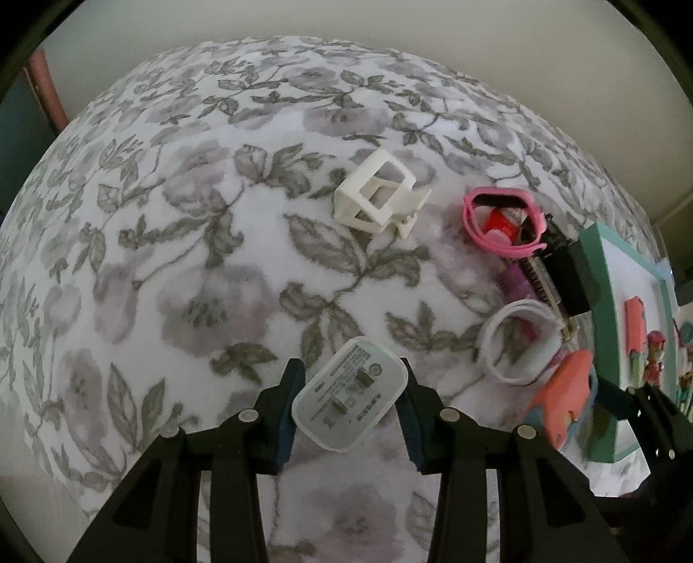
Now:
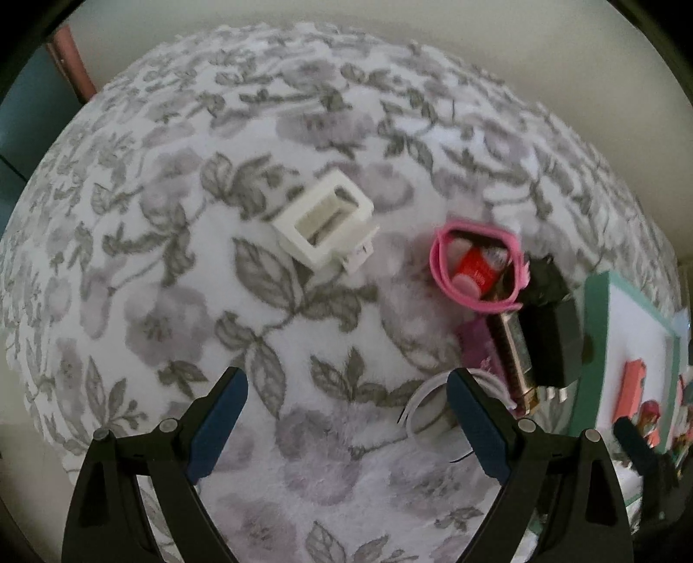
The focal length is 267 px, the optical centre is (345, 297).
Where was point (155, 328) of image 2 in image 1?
[202, 314]
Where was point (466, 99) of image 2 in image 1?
[453, 97]
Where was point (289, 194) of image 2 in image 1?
[331, 174]
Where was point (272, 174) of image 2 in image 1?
[310, 158]
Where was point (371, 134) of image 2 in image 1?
[388, 127]
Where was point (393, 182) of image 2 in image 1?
[417, 165]
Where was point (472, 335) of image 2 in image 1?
[510, 279]
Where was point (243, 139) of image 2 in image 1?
[271, 131]
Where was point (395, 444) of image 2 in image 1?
[475, 385]
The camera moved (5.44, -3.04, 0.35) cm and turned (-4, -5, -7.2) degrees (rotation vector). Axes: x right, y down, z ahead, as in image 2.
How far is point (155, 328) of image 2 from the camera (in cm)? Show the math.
Same point in image 1: (202, 314)
Lens distortion: too large to triangulate
Depth by eye ≈ 14.2 cm
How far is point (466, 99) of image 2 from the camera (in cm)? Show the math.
Same point in image 1: (453, 97)
Lens distortion: too large to triangulate
Depth by eye ≈ 21.2 cm
